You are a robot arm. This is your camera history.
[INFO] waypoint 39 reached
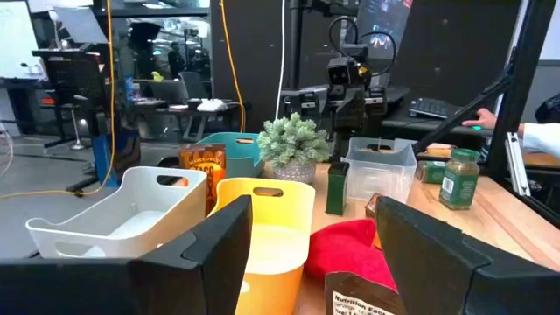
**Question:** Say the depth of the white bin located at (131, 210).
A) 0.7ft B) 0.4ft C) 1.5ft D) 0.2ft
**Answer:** C

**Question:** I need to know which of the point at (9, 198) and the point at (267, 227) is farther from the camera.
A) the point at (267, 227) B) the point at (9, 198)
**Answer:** B

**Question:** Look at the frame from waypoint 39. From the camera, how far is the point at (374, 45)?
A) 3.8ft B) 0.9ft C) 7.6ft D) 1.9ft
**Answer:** A

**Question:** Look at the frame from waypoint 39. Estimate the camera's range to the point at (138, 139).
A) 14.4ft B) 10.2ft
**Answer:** B

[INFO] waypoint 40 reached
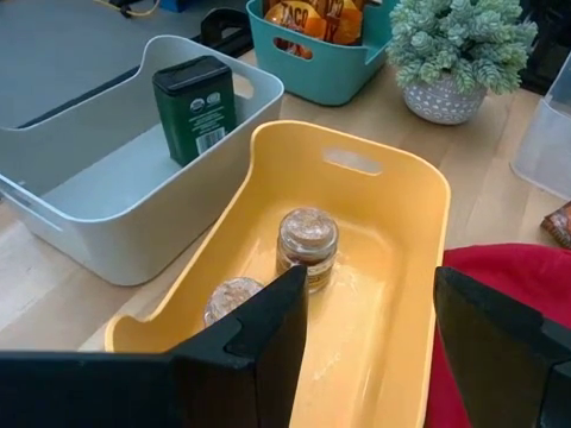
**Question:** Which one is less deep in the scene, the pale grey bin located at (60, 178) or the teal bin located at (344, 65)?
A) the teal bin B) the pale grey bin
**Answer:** B

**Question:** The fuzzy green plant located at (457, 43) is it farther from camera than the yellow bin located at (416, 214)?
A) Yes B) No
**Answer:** A

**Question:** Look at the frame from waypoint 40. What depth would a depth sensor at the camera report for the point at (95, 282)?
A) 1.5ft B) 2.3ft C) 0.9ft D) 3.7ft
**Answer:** C

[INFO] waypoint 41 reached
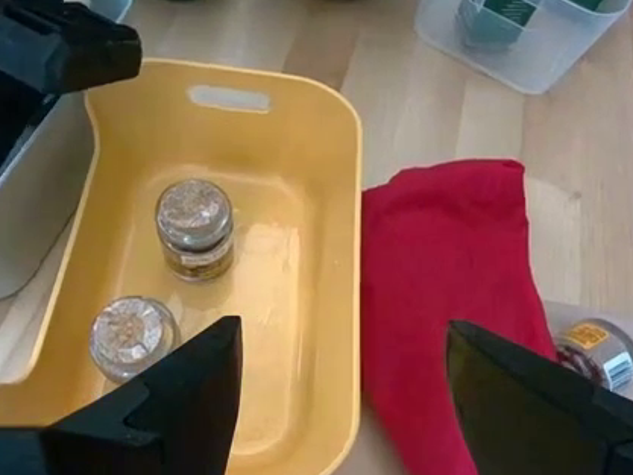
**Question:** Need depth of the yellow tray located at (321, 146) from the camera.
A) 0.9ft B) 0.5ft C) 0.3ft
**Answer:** A

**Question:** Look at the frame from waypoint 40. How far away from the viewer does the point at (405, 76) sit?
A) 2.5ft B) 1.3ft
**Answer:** B

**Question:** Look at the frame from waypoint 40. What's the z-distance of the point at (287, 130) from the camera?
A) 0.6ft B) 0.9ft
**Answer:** B

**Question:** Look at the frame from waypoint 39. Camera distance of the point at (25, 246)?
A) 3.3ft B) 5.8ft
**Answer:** B

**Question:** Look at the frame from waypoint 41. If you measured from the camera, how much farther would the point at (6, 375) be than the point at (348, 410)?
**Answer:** 0.2ft

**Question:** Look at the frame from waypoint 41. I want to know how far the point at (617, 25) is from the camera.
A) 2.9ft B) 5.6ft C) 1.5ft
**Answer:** C

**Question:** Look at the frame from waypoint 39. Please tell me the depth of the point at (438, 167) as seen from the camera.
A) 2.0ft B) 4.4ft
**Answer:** A

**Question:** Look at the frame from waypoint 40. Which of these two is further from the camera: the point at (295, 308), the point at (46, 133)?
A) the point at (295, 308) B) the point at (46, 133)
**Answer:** B

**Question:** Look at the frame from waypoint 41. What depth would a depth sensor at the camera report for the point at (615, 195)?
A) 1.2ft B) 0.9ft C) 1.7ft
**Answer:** A

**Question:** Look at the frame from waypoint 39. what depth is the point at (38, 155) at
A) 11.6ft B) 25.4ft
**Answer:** A

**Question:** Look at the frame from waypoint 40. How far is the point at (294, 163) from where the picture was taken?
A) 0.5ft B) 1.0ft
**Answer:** B

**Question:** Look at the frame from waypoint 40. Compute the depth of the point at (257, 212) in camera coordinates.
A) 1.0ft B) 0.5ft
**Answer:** A

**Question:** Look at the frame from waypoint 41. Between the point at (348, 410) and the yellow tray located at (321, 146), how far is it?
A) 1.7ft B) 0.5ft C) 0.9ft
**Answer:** B

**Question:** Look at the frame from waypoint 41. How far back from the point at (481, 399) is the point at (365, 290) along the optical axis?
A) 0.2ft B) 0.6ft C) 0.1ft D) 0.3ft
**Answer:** B

